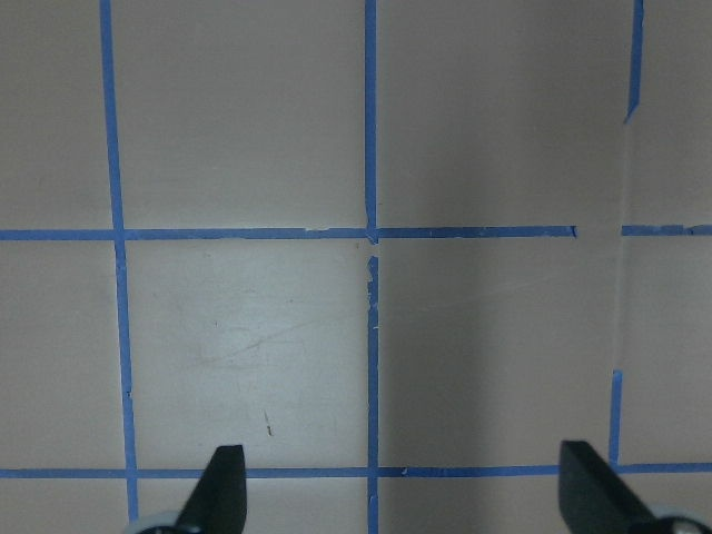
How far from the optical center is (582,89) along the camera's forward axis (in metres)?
0.471

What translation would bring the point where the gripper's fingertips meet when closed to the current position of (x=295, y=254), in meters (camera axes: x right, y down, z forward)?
(-0.073, -0.072, 0.328)

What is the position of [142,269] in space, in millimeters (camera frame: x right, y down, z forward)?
(-205, 1, 489)

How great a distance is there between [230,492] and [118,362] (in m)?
0.420

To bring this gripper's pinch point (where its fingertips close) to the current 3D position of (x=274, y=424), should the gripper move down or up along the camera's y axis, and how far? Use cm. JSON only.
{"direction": "down", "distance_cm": 9.5}

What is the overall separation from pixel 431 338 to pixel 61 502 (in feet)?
1.327

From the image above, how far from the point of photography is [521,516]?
520 millimetres

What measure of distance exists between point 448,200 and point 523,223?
0.073m

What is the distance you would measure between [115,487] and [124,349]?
0.468ft

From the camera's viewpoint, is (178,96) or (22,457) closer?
(178,96)

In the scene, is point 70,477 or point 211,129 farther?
point 70,477

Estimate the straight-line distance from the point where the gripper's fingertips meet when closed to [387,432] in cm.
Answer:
36.4

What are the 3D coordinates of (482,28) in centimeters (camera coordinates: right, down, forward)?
(11.1, -21.7, 46.5)

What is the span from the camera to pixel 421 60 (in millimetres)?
468

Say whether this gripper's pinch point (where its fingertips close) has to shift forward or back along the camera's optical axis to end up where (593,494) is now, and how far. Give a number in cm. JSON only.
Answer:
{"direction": "back", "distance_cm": 3.8}

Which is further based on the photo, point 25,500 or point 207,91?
point 25,500

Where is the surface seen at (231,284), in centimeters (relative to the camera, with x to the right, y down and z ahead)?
(-12.1, 1.4, 49.1)

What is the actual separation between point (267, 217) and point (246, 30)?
168 millimetres

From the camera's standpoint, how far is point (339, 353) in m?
0.500

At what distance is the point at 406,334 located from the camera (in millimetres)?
498

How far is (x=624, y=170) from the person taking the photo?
48.0cm

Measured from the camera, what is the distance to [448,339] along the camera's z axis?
0.498m

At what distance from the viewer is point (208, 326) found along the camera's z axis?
496mm

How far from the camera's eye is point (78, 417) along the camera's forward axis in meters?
0.506

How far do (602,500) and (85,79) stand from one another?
1.690ft
